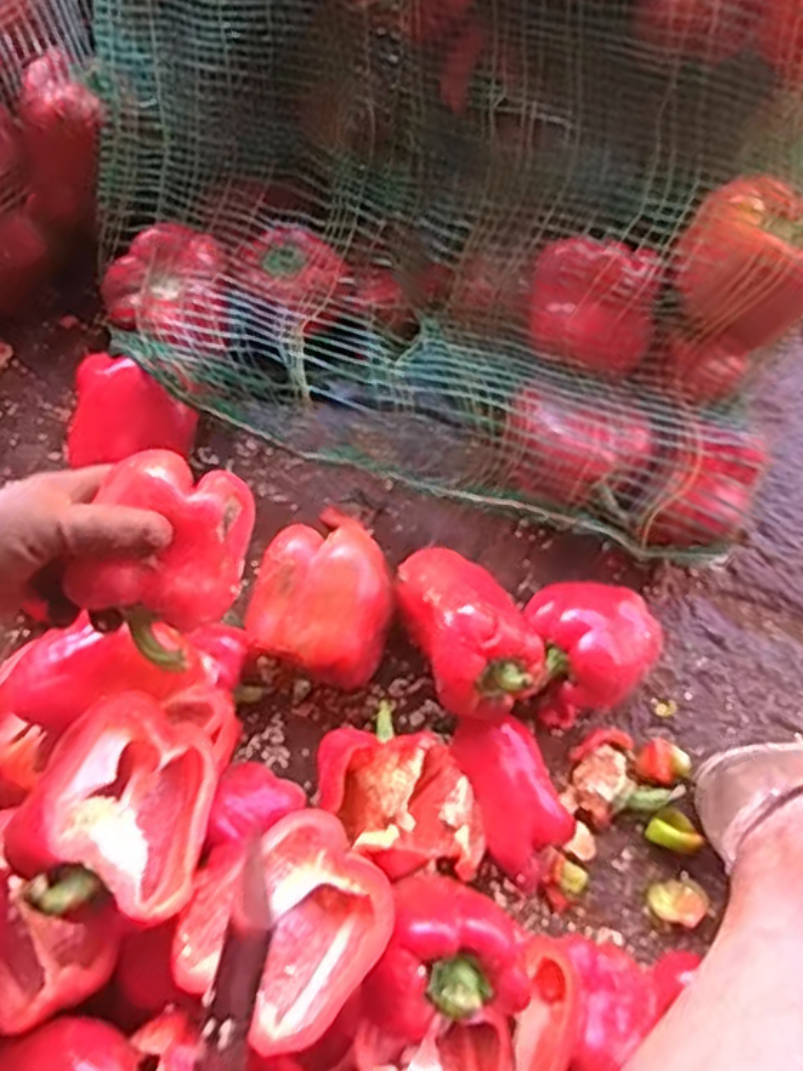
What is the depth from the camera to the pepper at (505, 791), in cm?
61.6
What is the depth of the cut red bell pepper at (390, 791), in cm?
59.1
